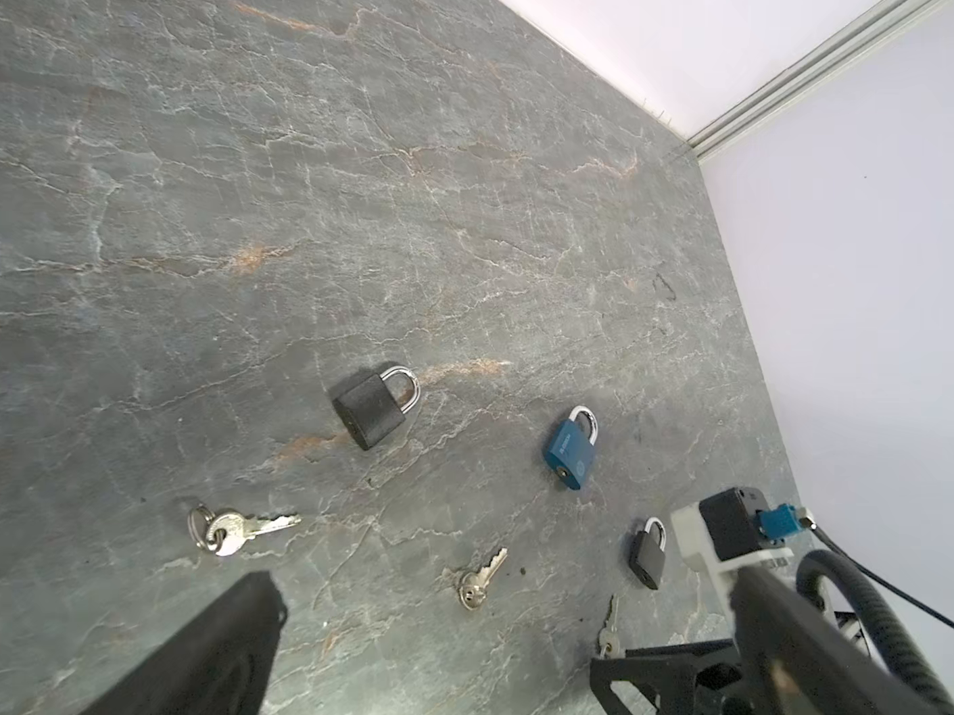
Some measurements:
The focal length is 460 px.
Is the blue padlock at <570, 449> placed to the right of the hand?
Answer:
Yes
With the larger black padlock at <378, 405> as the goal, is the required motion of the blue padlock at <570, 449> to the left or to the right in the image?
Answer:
Left
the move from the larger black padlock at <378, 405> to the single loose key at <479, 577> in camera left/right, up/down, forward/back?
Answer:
Right by 2.2 inches, then down by 4.0 inches, then forward by 0.7 inches
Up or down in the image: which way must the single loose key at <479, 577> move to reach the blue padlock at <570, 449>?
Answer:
Up
